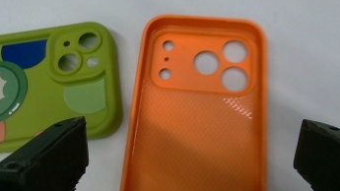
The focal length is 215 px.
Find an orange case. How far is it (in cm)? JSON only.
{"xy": [197, 133], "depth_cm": 12.5}
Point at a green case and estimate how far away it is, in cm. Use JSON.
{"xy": [35, 89], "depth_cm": 12.8}
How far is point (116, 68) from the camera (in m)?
0.134
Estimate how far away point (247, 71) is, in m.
0.134
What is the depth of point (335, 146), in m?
0.069
